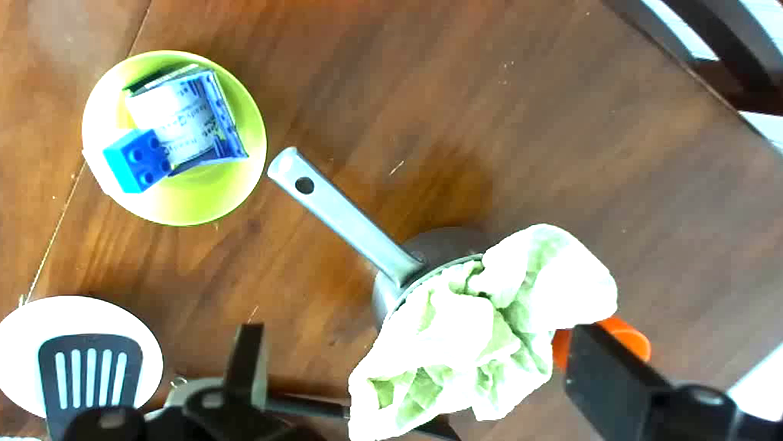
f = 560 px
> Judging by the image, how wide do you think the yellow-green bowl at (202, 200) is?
Something like 0.122 m.
